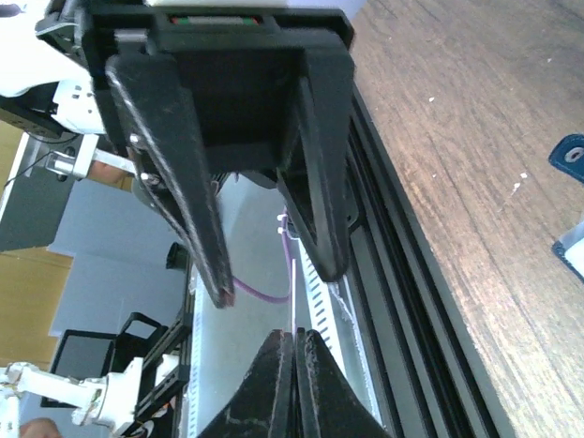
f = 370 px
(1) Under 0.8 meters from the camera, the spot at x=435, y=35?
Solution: yes
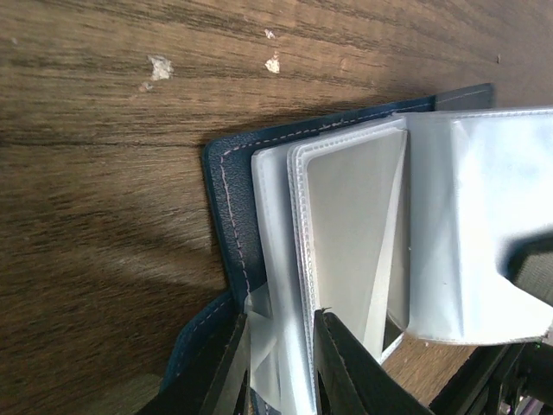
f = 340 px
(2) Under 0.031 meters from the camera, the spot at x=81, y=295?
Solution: no
